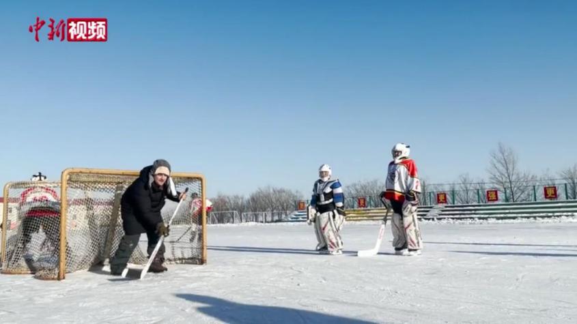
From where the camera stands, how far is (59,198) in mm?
6195

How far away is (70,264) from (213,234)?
11.2 metres

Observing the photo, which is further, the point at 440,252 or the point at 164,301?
the point at 440,252

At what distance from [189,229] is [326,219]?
211cm

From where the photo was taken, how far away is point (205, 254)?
6.49 m

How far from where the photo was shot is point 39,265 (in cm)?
610

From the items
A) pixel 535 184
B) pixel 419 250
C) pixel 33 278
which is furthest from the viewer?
pixel 535 184

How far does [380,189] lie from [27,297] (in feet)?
179

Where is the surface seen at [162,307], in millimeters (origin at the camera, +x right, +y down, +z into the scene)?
(-929, 1069, 3523)

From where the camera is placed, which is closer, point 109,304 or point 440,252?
point 109,304

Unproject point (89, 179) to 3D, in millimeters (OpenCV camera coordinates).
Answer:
(-2493, 213, 5992)

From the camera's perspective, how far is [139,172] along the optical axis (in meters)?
6.26

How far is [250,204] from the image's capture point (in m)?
70.3

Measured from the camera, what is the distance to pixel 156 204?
5.67 meters

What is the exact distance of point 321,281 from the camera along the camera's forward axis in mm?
4598

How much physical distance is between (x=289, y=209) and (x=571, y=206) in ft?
138

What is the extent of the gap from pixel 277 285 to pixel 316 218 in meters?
3.32

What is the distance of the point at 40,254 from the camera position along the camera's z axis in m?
6.32

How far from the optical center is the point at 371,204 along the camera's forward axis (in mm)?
28656

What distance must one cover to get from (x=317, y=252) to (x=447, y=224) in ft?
46.2

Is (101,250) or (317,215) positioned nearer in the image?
(101,250)

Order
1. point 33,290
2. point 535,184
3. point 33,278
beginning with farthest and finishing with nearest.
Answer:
point 535,184 → point 33,278 → point 33,290

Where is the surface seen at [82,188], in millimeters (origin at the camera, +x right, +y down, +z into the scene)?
(-2560, 332, 5969)
